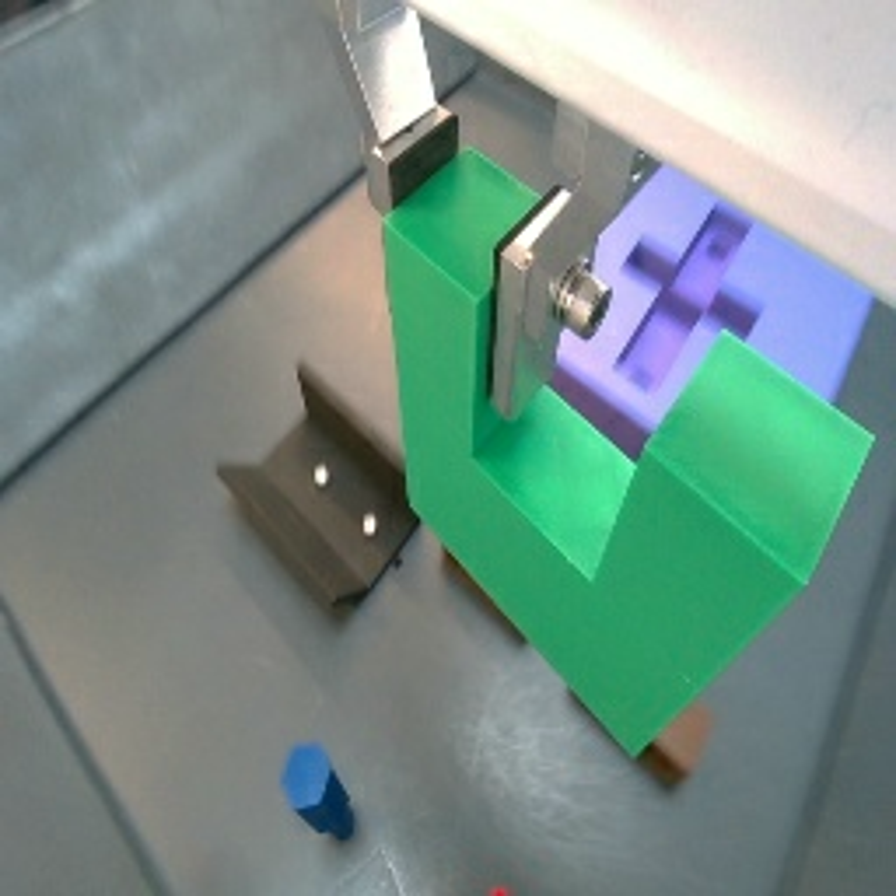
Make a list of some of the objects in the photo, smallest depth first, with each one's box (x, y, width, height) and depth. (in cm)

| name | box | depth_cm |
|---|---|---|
| blue hexagonal peg | [280, 742, 74, 98] | 23.6 |
| brown block | [640, 704, 74, 80] | 30.5 |
| black metal bracket | [217, 368, 203, 241] | 40.8 |
| purple block | [553, 168, 319, 290] | 47.2 |

